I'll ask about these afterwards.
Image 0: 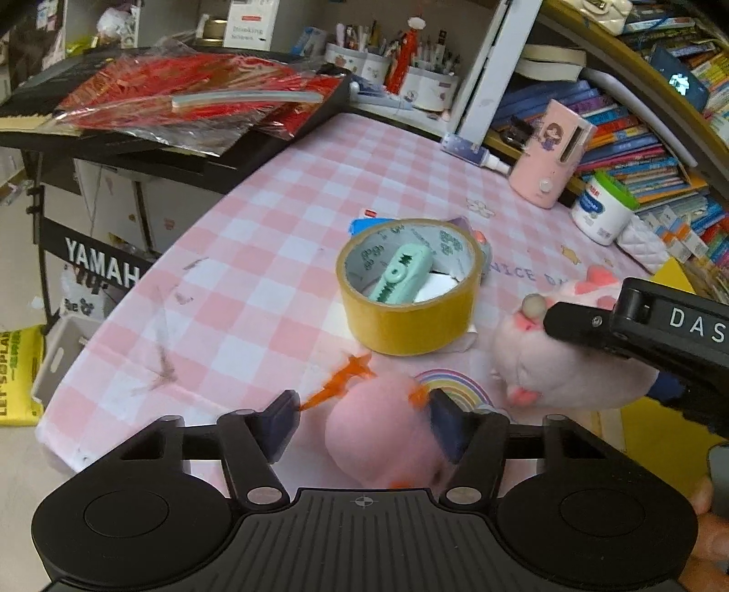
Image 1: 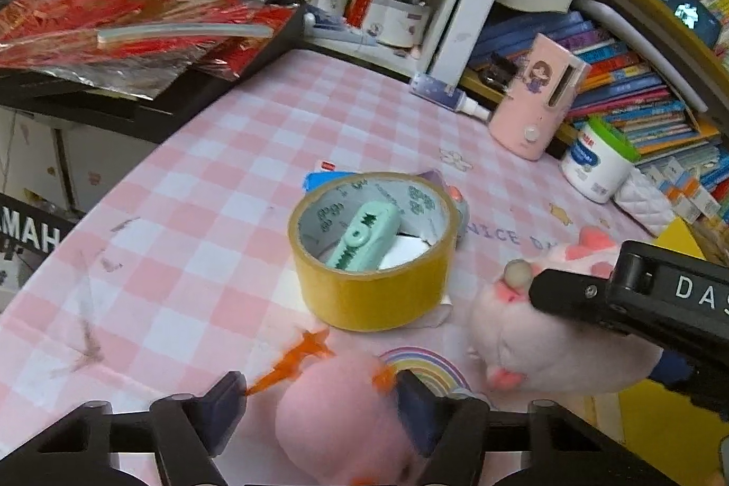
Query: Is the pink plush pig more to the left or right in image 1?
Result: right
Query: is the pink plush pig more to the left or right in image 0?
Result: right
